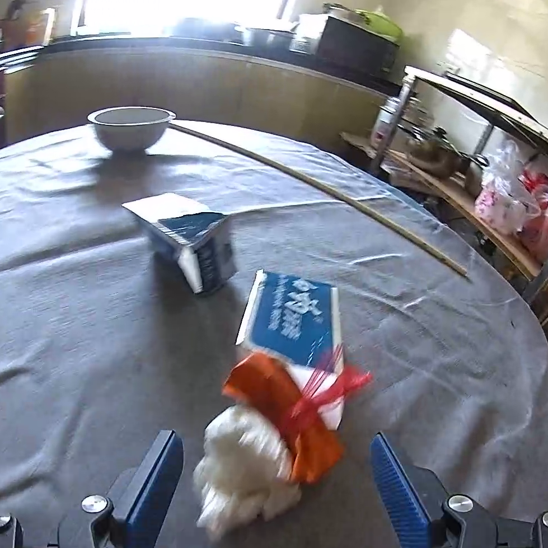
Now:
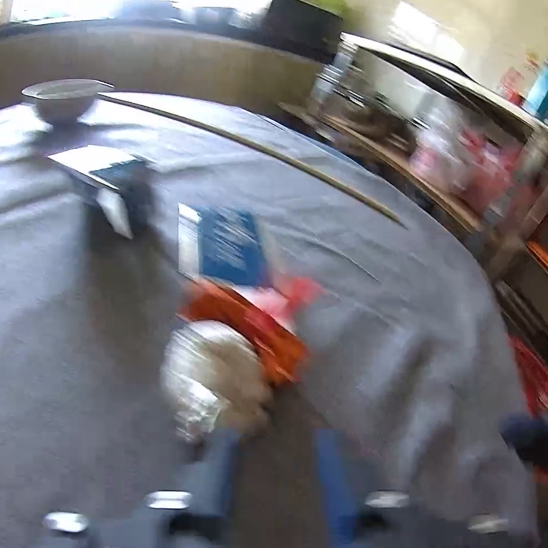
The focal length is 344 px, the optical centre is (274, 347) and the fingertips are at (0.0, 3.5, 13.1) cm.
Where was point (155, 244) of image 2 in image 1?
[231, 303]
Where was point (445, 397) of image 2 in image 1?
[501, 470]
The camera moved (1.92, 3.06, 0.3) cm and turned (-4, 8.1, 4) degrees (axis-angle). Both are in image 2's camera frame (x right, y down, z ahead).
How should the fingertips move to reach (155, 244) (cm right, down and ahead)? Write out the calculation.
Same point in image 1: (231, 303)
Lens distortion: too large to triangulate
Depth ~ 23.7 cm
Right of the camera ~ -8.8 cm
Down from the camera ~ -7.7 cm
Offset = (right, down, depth) - fingertips = (-8.8, -7.7, 23.7) - (0.0, 3.5, 13.1) = (-8.8, -11.2, 10.6) cm
Would closing now pinch that exact spot? no
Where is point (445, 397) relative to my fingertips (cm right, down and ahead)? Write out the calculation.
Same point in image 1: (501, 470)
Lens distortion: too large to triangulate
Depth ~ 23.7 cm
Right of the camera ~ 13.1 cm
Down from the camera ~ 3.8 cm
Offset = (right, down, depth) - fingertips = (13.1, 3.8, 23.7) - (0.0, 3.5, 13.1) = (13.1, 0.3, 10.6) cm
Would closing now pinch that exact spot? no
